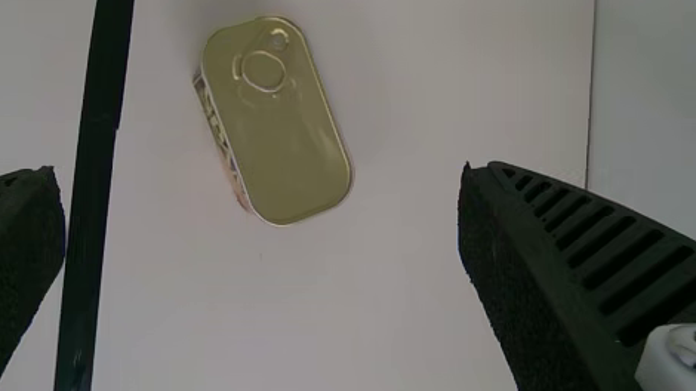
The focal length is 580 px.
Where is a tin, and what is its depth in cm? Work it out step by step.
Position in the image: (285, 138)
Edges: (236, 25), (307, 218)
Span in the image = √((307 − 236)² + (218 − 25)²) = 206 px
True span ≈ 9.9 cm
Distance = focal length × true span / span in the image = 580 × 9.9 / 206 = 27.9 cm
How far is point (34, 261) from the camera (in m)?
0.10
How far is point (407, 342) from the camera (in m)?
0.35
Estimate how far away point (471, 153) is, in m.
0.37
